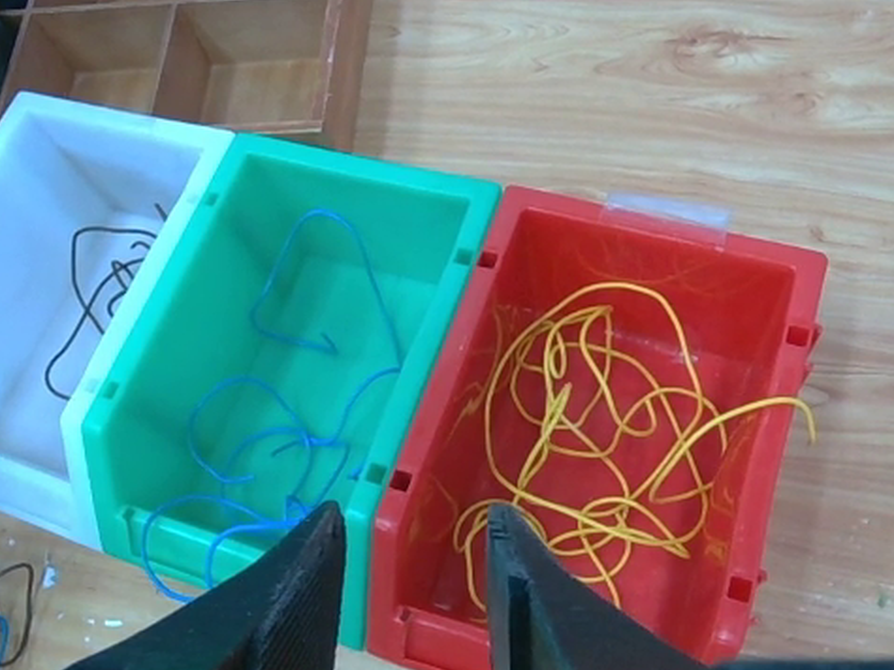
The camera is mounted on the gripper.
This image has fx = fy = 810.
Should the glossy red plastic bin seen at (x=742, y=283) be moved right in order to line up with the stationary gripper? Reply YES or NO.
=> NO.
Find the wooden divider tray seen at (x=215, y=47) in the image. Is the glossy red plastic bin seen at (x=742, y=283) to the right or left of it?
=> right
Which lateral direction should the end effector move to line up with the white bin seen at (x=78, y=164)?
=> left
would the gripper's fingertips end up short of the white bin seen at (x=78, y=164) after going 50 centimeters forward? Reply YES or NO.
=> NO.
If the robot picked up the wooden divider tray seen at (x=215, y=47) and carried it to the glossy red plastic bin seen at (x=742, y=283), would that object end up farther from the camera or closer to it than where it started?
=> closer
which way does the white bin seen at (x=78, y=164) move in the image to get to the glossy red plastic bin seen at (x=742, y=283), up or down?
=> down
